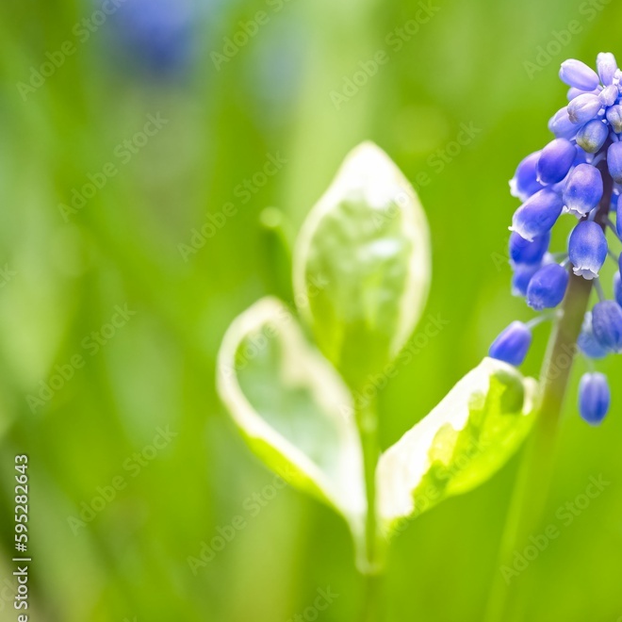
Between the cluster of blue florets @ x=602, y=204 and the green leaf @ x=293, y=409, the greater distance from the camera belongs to the green leaf.
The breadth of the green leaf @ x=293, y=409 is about 1.4 cm.
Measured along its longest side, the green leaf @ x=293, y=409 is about 3.2 cm.
